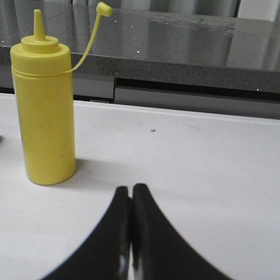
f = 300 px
**Is the gripper currently to the right of the seasoning seen at x=46, y=121, so that it must move left?**
yes

**I'd like the distance from the camera to the seasoning seen at x=46, y=121. [inches] No need to be exact.**
13 inches

